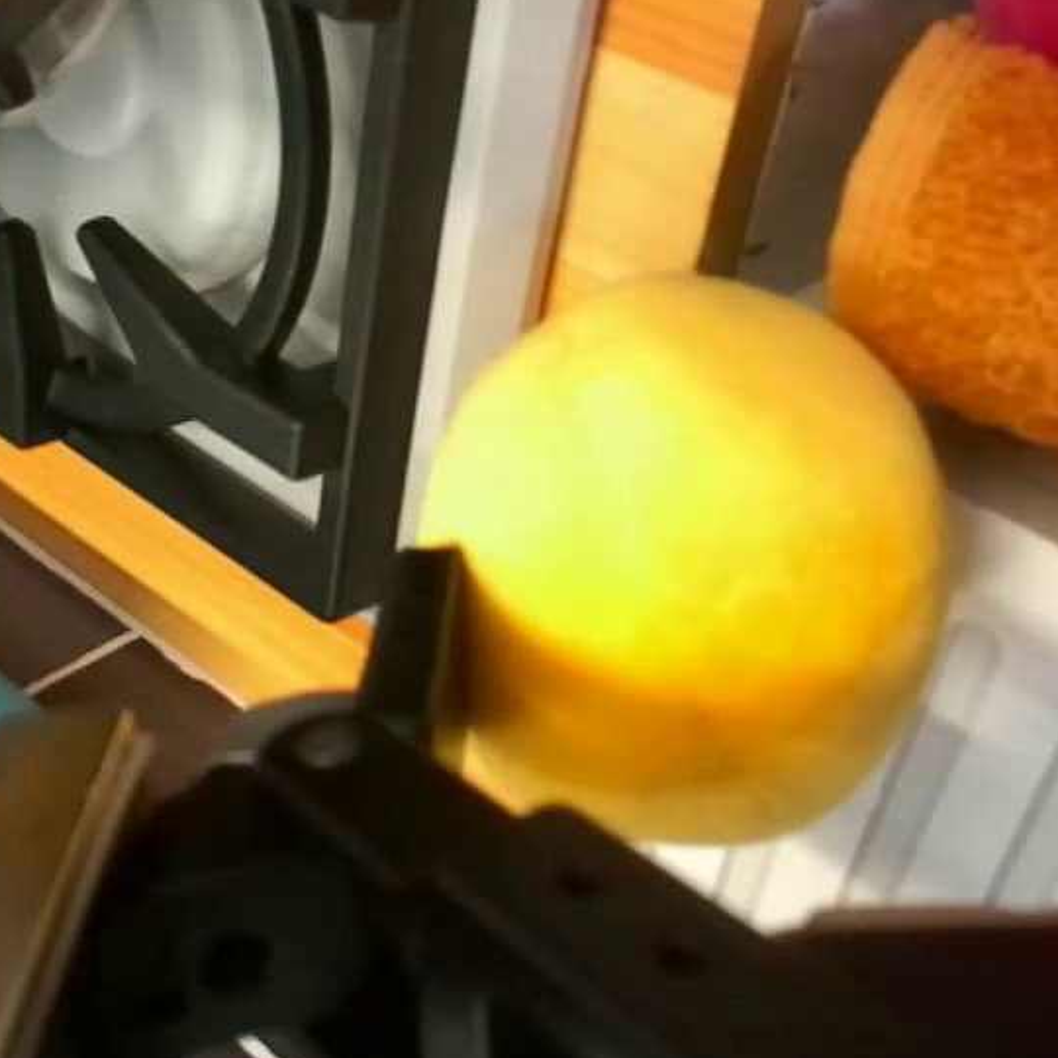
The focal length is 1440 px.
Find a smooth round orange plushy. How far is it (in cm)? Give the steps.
Pixel: (694, 559)
Opposite edges: (429, 495), (941, 629)
Apparent size = √((941 - 429)² + (629 - 495)²) = 529 px
True size ≈ 5.6 cm
Depth = focal length × true size / apparent size = 1440 × 5.6 / 529 = 15.2 cm
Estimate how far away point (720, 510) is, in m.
0.14
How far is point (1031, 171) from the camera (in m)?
0.14
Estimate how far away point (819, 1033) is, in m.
0.07
